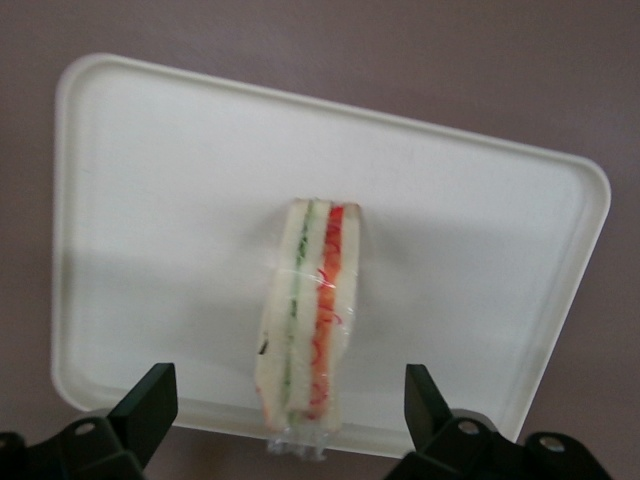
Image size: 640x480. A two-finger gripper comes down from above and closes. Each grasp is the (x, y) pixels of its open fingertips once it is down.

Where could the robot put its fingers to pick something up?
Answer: [[244, 321], [362, 334]]

